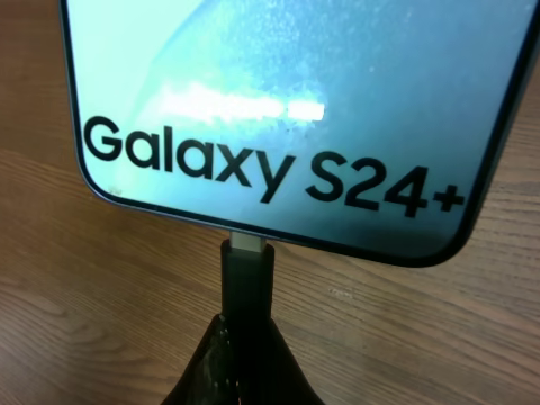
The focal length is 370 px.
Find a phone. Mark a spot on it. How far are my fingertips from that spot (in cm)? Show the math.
Where the fingertips would meet: pixel (252, 335), depth ≈ 9.5 cm
Phone: pixel (293, 122), depth ≈ 6.4 cm
Ahead = object depth - fingertip depth = 6.4 - 9.5 = -3.1 cm
Right of the fingertips ≈ 0.7 cm
Down from the fingertips ≈ -4.9 cm
Distance = sqrt(ahead^2 + right^2 + down^2) = sqrt((-3.1)^2 + 0.7^2 + (-4.9)^2) = 5.8 cm
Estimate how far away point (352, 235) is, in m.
0.069
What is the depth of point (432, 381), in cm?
28.7
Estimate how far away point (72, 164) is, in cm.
49.0
